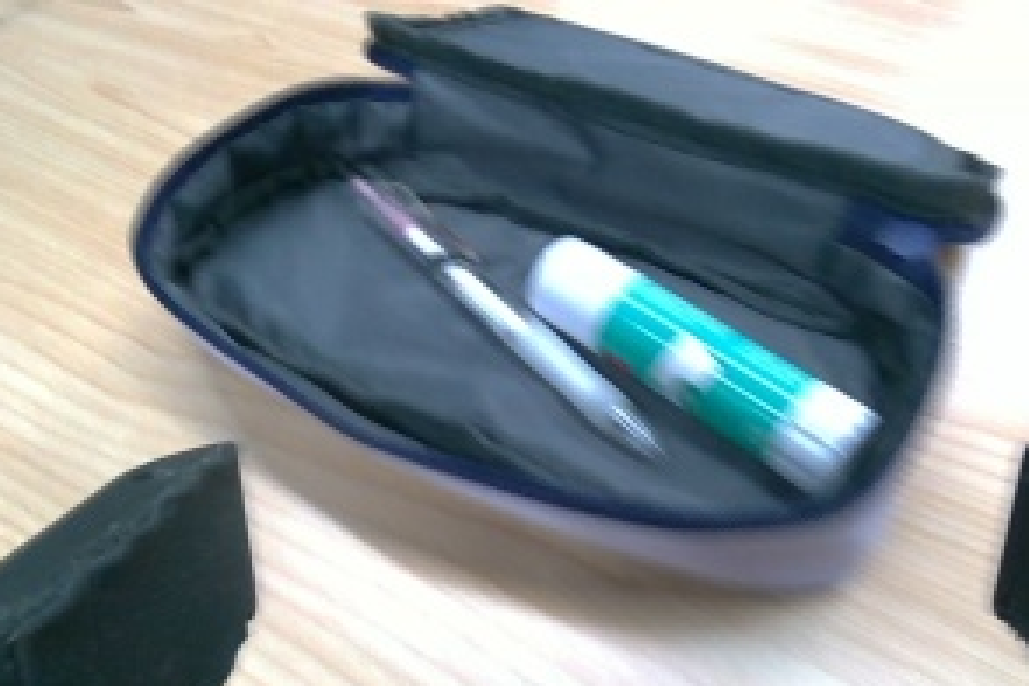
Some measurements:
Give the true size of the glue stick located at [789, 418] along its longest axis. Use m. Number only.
0.10
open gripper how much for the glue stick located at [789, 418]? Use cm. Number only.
2
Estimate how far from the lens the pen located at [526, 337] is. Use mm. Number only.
216
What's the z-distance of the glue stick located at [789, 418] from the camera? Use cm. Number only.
18
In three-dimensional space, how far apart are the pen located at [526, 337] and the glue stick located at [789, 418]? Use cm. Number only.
8
